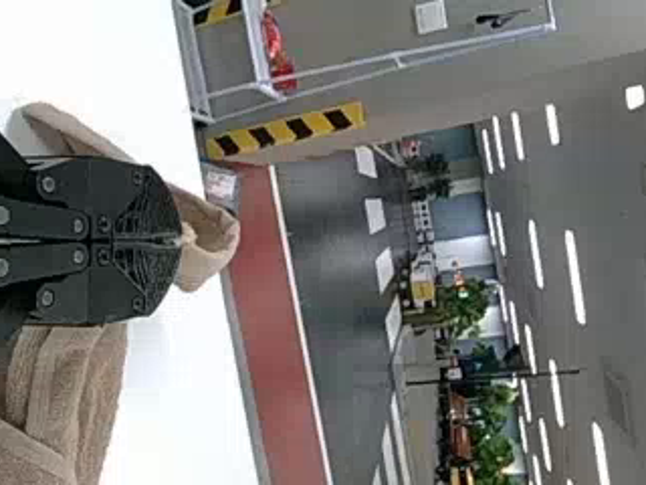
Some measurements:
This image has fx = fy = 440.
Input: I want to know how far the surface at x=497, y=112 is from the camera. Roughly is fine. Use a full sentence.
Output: The depth of the surface at x=497, y=112 is 2.4 m.
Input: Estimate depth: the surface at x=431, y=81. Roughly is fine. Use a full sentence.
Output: Along the camera's viewing axis, the surface at x=431, y=81 is 1.9 m out.
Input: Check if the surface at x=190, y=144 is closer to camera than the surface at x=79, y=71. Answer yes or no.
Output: No
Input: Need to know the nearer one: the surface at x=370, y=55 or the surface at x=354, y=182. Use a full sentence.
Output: Of the surface at x=370, y=55 and the surface at x=354, y=182, the one in front from the camera's view is the surface at x=370, y=55.
